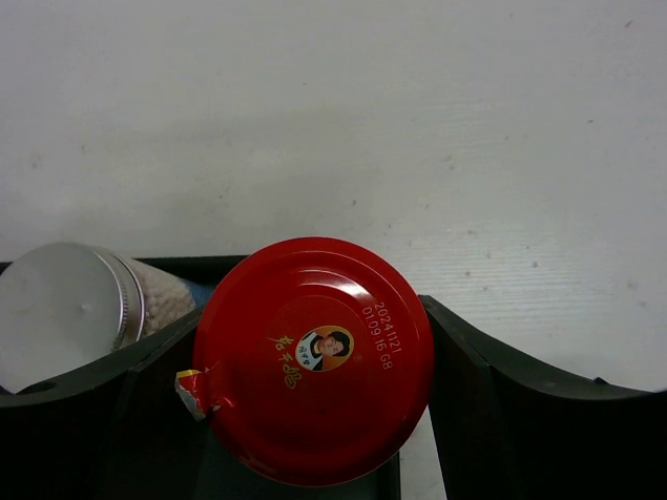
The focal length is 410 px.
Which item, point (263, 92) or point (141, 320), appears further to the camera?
point (263, 92)

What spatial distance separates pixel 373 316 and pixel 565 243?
227mm

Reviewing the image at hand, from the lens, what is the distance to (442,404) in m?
0.114

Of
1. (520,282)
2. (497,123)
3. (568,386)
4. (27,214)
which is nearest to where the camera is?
(568,386)

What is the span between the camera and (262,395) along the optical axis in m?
0.104

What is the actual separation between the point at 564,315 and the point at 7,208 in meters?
0.433

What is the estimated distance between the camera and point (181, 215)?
318 mm

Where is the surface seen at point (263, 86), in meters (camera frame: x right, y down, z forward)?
(-0.058, -0.134, 0.339)

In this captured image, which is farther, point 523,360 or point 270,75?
point 270,75

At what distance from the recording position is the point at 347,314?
0.354ft

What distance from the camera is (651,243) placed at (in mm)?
273

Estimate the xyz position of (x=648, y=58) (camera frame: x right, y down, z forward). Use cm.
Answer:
(23.7, -14.4, 30.7)

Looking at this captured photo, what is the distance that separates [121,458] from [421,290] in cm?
23.0

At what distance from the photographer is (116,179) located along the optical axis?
332 millimetres

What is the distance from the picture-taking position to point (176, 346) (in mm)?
103

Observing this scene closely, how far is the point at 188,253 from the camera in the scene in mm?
309

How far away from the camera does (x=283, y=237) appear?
0.995ft

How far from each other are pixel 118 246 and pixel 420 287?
0.755 ft

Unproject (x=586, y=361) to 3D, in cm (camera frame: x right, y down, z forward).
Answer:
(16.1, 7.1, 25.9)

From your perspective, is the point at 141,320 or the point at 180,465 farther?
the point at 141,320

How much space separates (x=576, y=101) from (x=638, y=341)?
0.176 metres

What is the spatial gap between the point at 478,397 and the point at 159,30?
15.99 inches

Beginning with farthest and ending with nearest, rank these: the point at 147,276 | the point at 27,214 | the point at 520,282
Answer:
the point at 27,214, the point at 520,282, the point at 147,276
